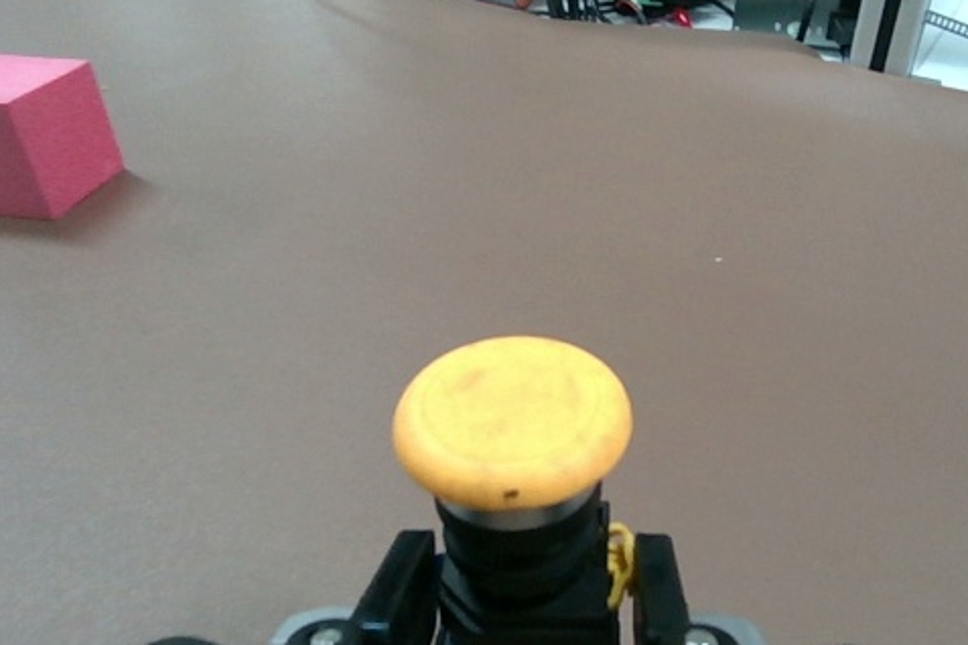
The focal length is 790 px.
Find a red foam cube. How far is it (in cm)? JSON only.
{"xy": [19, 128], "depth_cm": 34.7}
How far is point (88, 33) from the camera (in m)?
0.61
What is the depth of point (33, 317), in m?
0.32
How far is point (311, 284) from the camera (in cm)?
33.9
